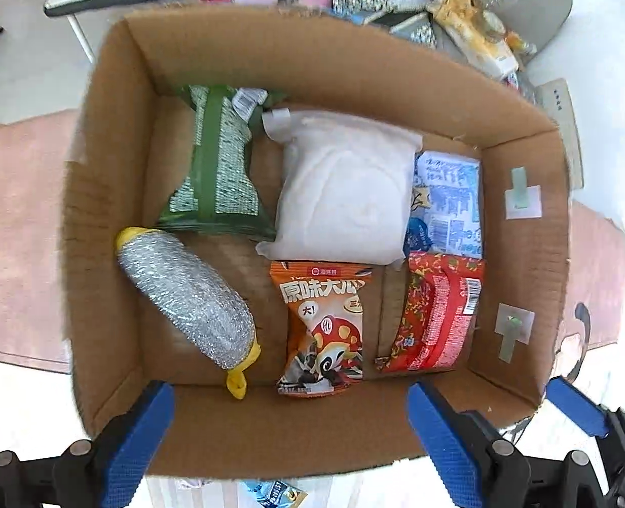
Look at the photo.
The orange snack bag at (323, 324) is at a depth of 8.5 inches.
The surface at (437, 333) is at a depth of 9.0 inches.
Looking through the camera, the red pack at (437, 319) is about 9.0 inches away.
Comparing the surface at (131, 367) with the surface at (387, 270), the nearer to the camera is the surface at (131, 367).
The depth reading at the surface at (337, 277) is 8.9 inches.
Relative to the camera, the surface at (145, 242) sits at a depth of 6.4 inches.
